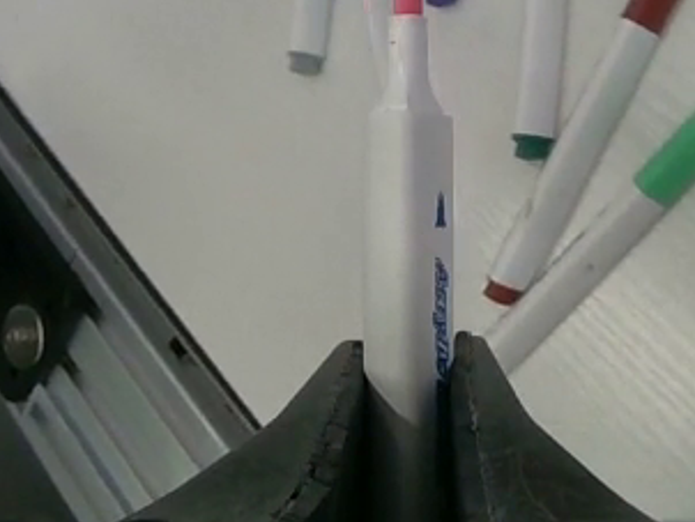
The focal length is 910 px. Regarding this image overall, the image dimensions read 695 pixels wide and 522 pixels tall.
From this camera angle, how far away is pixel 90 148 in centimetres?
41.1

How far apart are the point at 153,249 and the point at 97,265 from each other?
0.103 feet

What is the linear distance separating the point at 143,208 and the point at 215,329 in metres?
0.066

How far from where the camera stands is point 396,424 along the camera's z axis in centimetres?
11.7

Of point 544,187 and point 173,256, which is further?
point 173,256

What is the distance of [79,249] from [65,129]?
0.058 m

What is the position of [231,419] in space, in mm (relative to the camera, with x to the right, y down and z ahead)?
(-43, 60, 352)

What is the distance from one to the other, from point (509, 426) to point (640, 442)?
0.167 metres

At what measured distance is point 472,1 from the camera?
29.0cm

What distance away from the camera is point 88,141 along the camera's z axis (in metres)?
0.412

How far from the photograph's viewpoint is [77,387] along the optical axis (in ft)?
1.337

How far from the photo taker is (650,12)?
0.807 feet

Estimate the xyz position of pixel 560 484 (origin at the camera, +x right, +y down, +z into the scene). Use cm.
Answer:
(2.0, 2.1, 8.4)

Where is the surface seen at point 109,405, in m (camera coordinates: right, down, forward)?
(-0.098, 0.060, 0.393)

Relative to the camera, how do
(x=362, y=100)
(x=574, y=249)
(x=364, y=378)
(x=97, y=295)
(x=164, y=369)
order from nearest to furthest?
(x=364, y=378)
(x=574, y=249)
(x=362, y=100)
(x=164, y=369)
(x=97, y=295)

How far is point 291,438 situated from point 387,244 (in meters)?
0.031

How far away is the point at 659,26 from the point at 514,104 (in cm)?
5.0

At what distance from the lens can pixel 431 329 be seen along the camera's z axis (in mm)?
118

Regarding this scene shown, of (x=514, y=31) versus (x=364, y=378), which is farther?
(x=514, y=31)

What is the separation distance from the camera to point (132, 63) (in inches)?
15.54

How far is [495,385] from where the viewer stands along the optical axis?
116 mm

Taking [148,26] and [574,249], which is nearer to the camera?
[574,249]

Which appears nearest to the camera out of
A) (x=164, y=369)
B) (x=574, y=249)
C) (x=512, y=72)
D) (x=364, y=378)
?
(x=364, y=378)
